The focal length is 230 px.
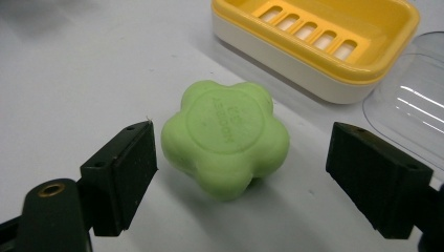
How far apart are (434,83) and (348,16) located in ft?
0.26

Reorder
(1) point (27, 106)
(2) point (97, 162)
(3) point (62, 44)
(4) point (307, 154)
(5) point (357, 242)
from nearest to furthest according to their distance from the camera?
(2) point (97, 162), (5) point (357, 242), (4) point (307, 154), (1) point (27, 106), (3) point (62, 44)

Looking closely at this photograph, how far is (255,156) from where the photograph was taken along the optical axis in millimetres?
104

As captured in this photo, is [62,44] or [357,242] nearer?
[357,242]

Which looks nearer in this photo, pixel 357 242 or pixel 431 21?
pixel 357 242

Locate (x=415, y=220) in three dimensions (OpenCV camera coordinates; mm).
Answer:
(57, 27, 66)

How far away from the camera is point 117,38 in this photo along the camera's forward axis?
19.8 centimetres

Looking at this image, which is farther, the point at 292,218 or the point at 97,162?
the point at 292,218

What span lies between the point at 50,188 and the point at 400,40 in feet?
0.61

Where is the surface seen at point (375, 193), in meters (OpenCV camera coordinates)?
(0.049, 0.022, 0.073)

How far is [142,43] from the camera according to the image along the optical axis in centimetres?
19.3

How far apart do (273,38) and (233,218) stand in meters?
0.11

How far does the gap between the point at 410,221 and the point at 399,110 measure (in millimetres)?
114

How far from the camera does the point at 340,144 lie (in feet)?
0.29

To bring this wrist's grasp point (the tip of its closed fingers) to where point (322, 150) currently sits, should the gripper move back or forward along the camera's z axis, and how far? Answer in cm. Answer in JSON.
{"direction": "forward", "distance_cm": 2.7}

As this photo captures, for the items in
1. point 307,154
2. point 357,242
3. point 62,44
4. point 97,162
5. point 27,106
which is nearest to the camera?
point 97,162

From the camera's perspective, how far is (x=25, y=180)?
0.434 feet

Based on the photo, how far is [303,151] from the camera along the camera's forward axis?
5.50 inches

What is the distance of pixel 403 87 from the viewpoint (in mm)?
163

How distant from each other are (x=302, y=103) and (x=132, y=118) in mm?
117

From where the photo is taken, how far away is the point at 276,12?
0.660 feet

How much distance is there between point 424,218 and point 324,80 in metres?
0.09

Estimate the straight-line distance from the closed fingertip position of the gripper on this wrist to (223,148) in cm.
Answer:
1.3

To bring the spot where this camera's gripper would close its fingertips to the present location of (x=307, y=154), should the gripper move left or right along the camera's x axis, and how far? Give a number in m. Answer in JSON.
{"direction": "right", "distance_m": 0.043}

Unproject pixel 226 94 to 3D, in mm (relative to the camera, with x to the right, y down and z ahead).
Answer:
(3, -16, 118)

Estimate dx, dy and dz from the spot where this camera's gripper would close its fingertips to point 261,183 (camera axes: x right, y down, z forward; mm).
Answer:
(14, 26, 17)

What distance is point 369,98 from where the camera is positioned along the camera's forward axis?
159 millimetres
